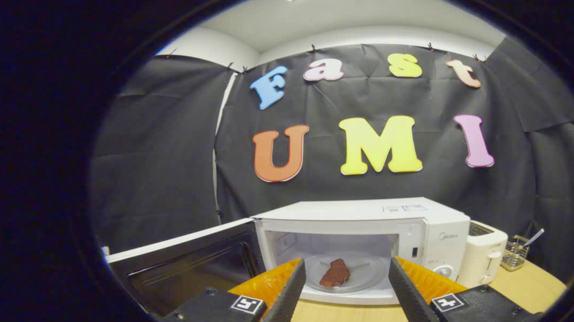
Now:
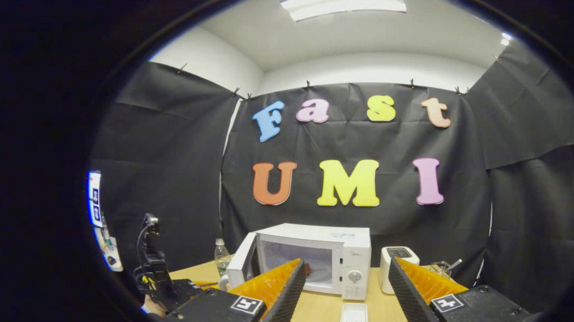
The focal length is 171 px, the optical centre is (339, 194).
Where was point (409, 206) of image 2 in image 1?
[459, 168]
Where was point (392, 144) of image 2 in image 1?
[425, 100]
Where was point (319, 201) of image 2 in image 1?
[344, 169]
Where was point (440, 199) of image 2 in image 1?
[490, 160]
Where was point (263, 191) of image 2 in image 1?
[268, 164]
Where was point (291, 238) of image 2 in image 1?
[321, 221]
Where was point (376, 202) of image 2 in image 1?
[418, 165]
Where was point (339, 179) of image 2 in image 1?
[366, 140]
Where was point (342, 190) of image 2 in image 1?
[373, 153]
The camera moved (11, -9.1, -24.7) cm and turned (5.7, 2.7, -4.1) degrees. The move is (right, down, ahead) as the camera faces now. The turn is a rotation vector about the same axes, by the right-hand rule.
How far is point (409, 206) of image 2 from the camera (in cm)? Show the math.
Match in image 1: (459, 168)
Lens distortion: too large to triangulate
Depth by eye ≈ 91.0 cm
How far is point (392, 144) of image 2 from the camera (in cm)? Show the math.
Match in image 1: (425, 100)
Lens distortion: too large to triangulate
Depth by eye ≈ 98.3 cm
